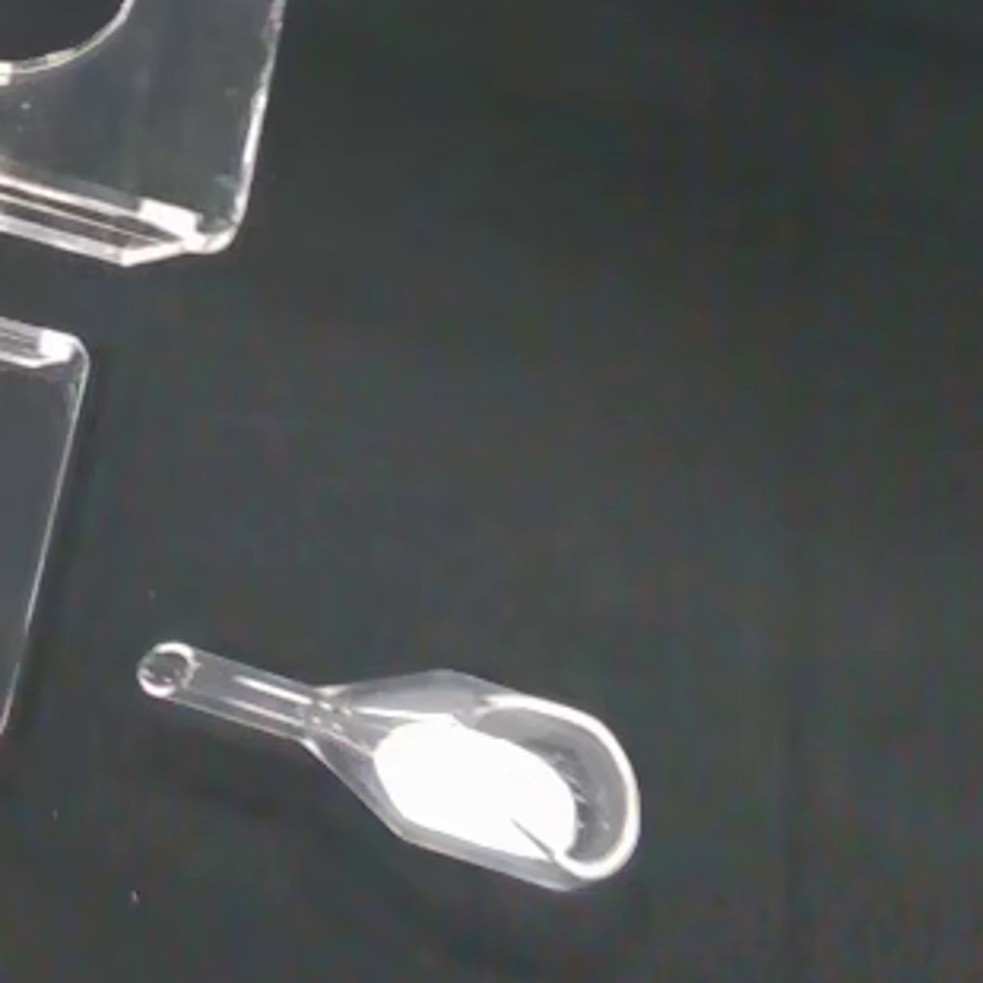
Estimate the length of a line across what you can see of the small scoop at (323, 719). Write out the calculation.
True size: about 10.9 cm
Opposite edges: (140, 659), (640, 825)
Size in pixels = sqrt((640 - 140)^2 + (825 - 659)^2) = 527 px
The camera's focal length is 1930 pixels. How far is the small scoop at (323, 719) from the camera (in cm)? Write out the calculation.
Distance = focal length * true size / size in pixels = 1930 * 10.9 / 527 = 39.9 cm
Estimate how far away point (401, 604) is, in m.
0.430
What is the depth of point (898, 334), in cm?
50.2
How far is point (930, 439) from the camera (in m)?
0.488
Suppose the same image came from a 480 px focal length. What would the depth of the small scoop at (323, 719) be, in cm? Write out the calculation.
Distance = focal length * true size / size in pixels = 480 * 10.9 / 527 = 9.9 cm
